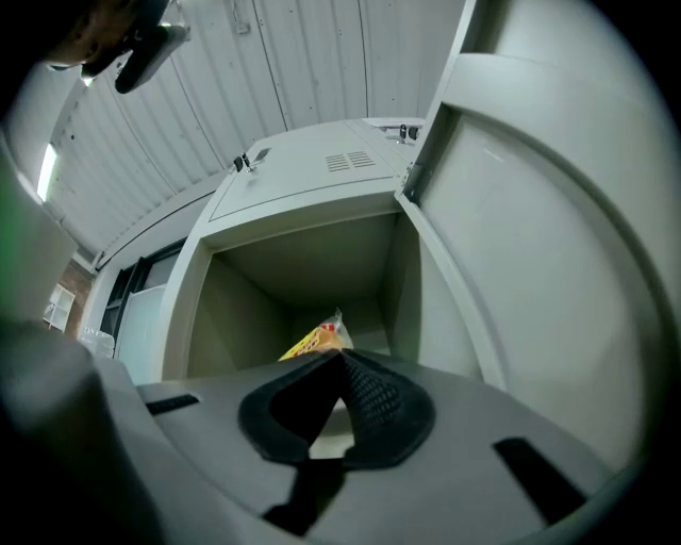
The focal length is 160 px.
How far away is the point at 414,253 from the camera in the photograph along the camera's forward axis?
19.3cm

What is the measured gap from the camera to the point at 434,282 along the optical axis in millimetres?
155

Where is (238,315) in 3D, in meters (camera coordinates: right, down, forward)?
(-0.178, 0.080, 0.250)

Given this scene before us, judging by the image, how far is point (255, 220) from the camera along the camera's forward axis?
16.2cm

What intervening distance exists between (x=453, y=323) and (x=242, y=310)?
31.6 centimetres

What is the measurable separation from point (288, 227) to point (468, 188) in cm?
17.1

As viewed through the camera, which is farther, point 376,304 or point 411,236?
point 376,304

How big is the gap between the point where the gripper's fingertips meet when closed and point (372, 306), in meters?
0.422

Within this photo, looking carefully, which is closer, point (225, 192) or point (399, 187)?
point (399, 187)

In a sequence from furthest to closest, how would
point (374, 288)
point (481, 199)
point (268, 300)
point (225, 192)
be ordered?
point (374, 288) > point (268, 300) > point (225, 192) > point (481, 199)

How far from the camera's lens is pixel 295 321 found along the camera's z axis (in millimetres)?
504

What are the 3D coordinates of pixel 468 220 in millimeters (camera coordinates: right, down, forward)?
(91, -35, 93)

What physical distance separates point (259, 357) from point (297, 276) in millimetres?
182

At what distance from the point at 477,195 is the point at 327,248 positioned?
20.4 cm

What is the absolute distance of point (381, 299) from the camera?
0.447 m

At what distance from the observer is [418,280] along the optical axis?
0.195m

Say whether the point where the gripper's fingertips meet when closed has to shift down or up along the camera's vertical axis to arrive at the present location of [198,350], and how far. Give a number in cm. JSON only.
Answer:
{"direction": "down", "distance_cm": 4.6}

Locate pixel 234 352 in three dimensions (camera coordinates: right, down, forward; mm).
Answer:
(-168, 132, 213)

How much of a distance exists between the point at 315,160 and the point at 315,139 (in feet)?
0.449

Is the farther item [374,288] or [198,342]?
[374,288]

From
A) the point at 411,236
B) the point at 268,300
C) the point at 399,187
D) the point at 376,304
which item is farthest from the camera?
the point at 376,304

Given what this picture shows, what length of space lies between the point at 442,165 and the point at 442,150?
0.042ft

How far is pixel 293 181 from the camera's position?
0.639 ft

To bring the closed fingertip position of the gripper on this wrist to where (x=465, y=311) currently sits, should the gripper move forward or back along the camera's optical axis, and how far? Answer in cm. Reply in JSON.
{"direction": "back", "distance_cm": 1.9}

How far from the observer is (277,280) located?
31.7cm

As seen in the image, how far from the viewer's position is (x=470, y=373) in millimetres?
102

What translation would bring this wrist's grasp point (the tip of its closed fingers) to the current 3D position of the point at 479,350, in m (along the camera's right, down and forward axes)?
(0.092, -0.004, -0.033)
